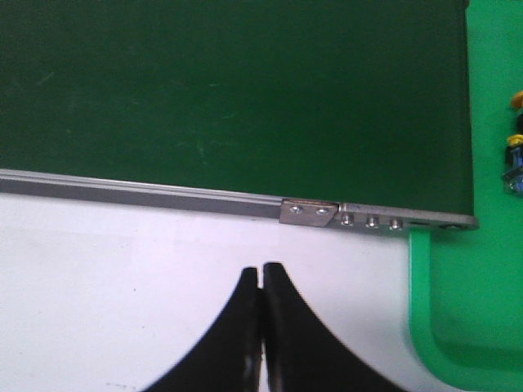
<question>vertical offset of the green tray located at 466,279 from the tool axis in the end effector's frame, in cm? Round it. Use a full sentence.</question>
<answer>For the arm to point straight at the green tray located at 466,279, its up/down shift in the gripper's own frame is 9 centimeters down.</answer>
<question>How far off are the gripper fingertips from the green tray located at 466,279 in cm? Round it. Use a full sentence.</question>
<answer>The green tray located at 466,279 is located 23 centimeters from the end effector's fingertips.</answer>
